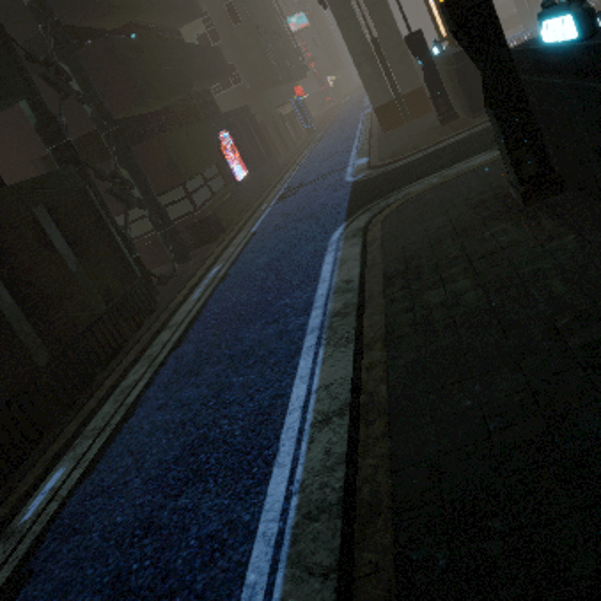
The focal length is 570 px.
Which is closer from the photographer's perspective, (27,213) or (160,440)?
(160,440)

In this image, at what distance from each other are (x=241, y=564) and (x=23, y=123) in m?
16.1

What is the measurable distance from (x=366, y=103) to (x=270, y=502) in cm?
4486

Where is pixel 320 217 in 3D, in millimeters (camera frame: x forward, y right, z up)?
(13699, 511, 2085)

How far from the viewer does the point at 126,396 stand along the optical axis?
8734mm

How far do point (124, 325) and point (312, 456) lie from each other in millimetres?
7207

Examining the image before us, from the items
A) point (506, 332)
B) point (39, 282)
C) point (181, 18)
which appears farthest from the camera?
point (181, 18)

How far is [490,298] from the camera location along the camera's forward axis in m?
5.99

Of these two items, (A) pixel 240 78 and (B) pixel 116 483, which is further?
(A) pixel 240 78

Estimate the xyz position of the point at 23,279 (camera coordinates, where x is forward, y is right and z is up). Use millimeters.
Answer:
(9262, -4338, 391)

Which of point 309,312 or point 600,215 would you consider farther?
point 309,312

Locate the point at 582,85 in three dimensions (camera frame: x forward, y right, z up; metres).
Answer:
(5.43, 2.89, 2.20)

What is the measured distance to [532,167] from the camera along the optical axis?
7.50 metres

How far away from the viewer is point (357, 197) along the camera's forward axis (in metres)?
13.7

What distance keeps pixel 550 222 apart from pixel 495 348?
2722mm

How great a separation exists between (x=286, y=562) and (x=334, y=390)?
203cm

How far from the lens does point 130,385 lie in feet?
29.8

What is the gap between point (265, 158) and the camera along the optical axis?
85.0 feet

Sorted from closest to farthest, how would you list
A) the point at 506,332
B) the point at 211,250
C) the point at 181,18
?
the point at 506,332 < the point at 211,250 < the point at 181,18

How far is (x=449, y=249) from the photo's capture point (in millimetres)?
7817

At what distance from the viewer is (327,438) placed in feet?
17.1

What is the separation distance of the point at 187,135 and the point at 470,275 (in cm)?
1382

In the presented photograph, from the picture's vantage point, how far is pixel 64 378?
9.36 m
